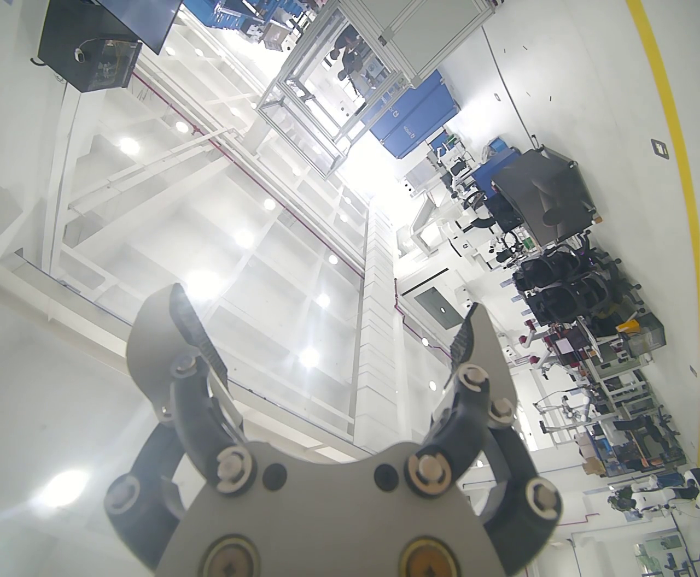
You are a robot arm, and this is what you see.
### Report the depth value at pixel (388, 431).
about 3.62 metres

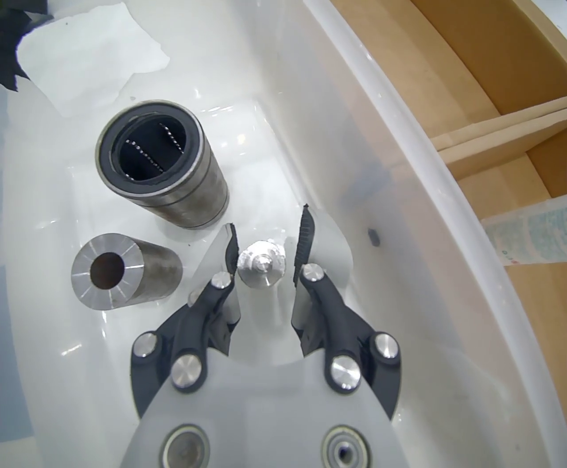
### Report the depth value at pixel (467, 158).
about 0.11 metres

